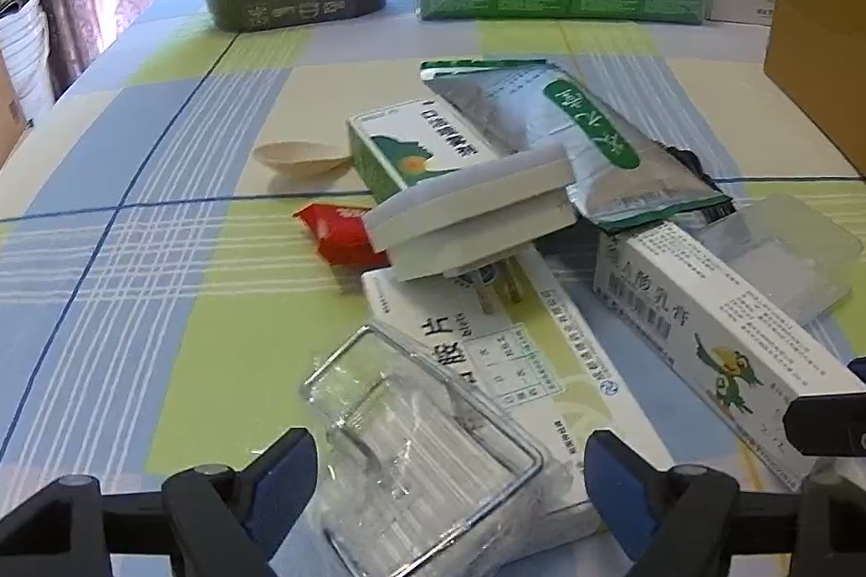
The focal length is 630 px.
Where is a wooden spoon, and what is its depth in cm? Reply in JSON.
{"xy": [289, 157], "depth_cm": 32.0}
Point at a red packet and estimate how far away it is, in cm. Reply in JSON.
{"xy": [336, 225], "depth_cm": 25.8}
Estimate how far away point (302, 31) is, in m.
0.501
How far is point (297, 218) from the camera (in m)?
0.309
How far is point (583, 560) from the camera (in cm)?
17.6
